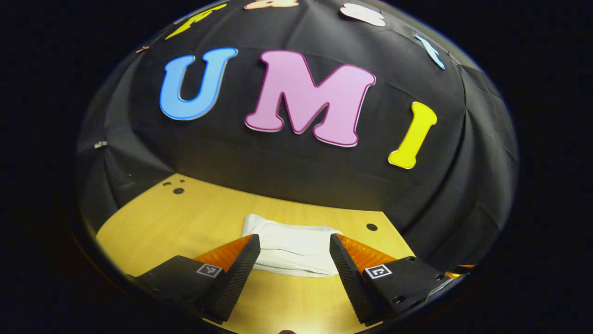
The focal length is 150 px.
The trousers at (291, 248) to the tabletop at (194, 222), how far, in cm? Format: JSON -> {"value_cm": 33.2}
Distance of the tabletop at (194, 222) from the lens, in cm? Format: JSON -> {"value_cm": 37.9}
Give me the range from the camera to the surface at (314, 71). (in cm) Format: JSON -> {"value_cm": 33.8}
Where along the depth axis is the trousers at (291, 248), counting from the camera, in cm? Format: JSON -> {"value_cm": 38.7}
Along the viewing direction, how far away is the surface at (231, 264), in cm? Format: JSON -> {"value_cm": 8.0}
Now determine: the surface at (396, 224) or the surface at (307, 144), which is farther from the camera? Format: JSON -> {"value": "surface at (396, 224)"}
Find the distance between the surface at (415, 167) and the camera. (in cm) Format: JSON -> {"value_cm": 49.5}
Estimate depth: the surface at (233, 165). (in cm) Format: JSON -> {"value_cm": 52.0}
